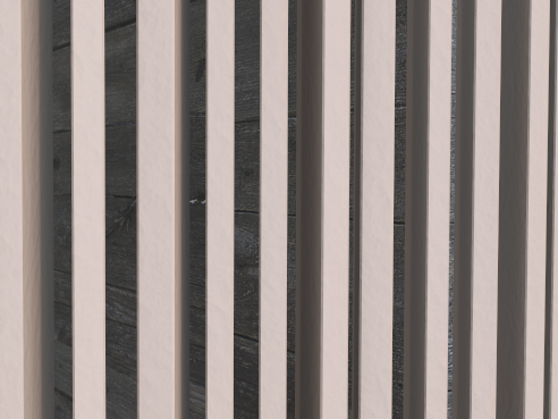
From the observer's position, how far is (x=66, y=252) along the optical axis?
2.40 meters

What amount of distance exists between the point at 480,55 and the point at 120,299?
1.64m

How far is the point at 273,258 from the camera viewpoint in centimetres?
46

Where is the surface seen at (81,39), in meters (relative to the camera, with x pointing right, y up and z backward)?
(-0.08, 0.07, -0.41)

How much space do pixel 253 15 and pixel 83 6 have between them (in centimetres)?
115

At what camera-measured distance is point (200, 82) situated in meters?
1.72

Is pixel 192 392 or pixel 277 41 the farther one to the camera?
pixel 192 392

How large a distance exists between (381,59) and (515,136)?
0.11m

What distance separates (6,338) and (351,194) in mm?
935

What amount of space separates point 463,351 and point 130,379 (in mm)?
1565

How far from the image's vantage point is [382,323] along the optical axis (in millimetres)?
486

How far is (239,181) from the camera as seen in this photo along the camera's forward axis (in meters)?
1.59

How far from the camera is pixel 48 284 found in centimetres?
45

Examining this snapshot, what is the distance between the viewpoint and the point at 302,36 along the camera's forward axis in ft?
1.68

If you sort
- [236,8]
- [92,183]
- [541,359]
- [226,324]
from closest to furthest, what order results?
[92,183] → [226,324] → [541,359] → [236,8]

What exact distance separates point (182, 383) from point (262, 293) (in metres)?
0.06

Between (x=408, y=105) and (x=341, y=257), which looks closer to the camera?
(x=341, y=257)

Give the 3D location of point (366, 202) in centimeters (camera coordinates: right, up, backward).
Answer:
(4, 0, -48)

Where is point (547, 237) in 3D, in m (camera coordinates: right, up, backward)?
(0.15, -0.02, -0.55)

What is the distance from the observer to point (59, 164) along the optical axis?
8.01ft

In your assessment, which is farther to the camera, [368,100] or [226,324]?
[368,100]

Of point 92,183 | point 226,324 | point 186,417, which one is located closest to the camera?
point 92,183

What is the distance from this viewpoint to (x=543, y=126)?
0.53 metres
